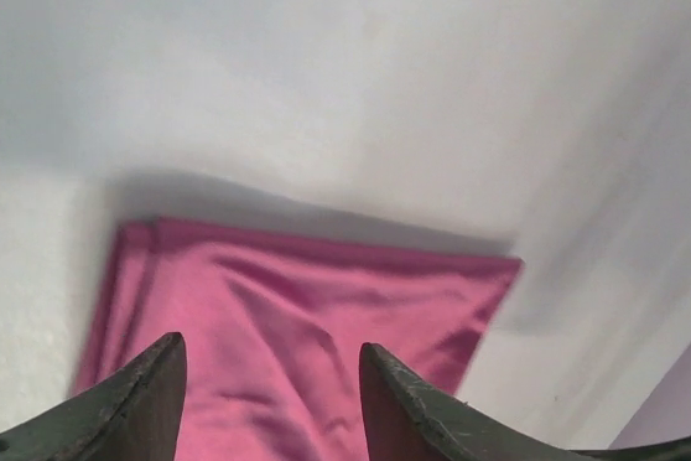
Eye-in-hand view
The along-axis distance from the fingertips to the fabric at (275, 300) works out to 60 millimetres.
